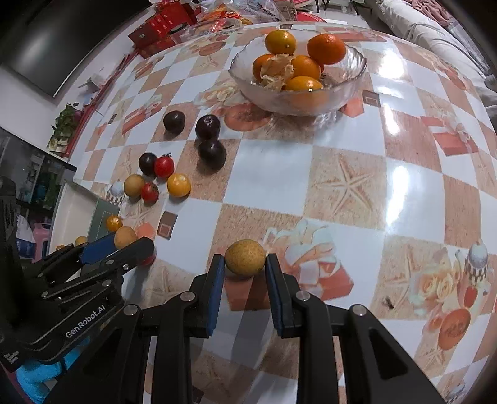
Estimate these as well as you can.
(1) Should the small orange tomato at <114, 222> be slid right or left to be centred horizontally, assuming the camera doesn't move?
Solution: right
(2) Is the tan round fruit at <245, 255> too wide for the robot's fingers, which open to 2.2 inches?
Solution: No.
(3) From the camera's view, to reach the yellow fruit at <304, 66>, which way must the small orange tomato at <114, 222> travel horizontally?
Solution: right
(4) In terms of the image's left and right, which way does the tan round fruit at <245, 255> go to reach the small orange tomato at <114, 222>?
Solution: left
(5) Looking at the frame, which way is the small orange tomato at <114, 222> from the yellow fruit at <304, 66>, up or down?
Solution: down
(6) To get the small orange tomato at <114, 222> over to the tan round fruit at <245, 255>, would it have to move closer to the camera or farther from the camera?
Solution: closer
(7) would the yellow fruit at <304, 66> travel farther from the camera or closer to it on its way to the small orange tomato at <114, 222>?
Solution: farther
